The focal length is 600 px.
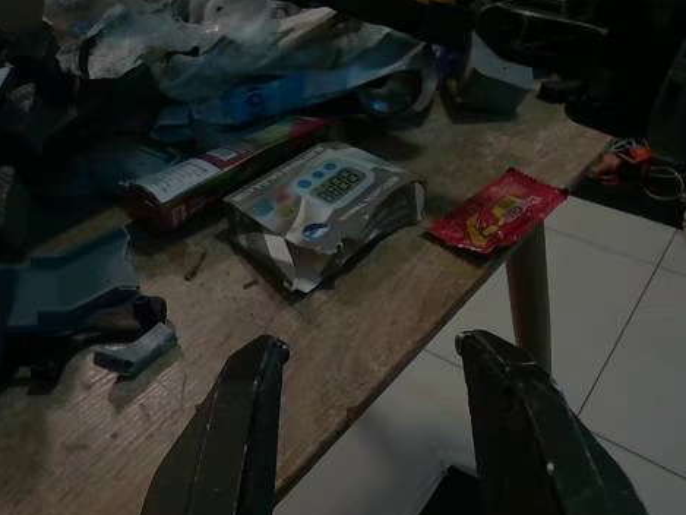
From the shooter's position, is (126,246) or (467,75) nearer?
(126,246)

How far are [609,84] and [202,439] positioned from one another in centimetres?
26.3

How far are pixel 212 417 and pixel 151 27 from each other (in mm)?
333

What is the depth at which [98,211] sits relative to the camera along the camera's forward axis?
1.127 ft

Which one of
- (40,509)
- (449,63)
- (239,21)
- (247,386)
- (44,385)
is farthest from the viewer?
(449,63)

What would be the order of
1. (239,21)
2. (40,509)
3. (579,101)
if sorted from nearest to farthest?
(40,509) → (579,101) → (239,21)

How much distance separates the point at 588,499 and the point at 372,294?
8.87 inches

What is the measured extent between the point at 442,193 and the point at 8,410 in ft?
0.830

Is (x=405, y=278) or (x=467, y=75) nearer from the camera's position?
(x=405, y=278)

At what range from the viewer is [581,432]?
0.258 feet

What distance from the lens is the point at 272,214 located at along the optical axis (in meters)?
0.315

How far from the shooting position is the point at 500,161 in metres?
0.397

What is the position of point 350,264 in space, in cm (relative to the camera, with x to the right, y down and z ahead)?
(0.4, 0.3, 31.2)

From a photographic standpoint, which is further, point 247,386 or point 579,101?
point 579,101

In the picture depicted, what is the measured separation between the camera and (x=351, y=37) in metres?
0.383

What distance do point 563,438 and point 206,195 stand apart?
0.899ft

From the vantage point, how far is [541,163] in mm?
396

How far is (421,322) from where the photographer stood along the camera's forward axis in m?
0.279

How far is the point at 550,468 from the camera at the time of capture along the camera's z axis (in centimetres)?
7.3

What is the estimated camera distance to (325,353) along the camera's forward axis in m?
0.263

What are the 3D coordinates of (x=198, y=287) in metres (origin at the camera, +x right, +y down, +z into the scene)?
(-0.071, 0.014, 0.297)

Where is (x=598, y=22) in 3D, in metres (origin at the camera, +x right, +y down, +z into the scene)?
(0.111, -0.102, 0.268)
